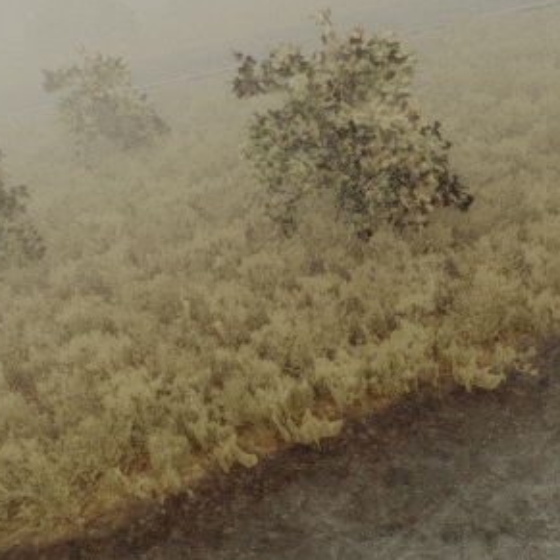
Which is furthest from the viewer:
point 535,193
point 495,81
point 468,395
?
point 495,81

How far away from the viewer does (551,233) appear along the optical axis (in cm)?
791

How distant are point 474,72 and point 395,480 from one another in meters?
12.7

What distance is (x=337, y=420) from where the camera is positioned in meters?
6.18

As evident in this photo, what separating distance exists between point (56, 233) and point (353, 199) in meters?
5.50

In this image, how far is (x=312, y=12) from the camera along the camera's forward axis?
2931 cm

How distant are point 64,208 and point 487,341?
7.64 meters

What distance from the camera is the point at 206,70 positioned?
2212 cm

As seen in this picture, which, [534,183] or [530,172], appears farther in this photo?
[530,172]

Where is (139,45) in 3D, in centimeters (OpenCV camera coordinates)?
(-721, -1165, 3119)

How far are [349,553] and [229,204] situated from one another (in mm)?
6591

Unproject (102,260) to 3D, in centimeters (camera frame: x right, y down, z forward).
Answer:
(-279, -29, 937)

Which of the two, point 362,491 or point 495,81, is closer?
point 362,491

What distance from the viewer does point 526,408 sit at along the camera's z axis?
6.09m

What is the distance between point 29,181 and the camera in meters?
13.8

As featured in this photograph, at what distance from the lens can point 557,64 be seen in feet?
50.6

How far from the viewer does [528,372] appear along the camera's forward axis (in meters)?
6.53

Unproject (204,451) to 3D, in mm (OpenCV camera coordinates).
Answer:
(-765, 1713, 5958)

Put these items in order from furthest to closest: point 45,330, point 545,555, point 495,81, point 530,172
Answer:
point 495,81 > point 530,172 > point 45,330 > point 545,555

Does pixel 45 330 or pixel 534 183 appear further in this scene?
pixel 534 183

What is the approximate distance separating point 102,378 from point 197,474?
2093mm

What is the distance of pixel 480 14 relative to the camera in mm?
22069
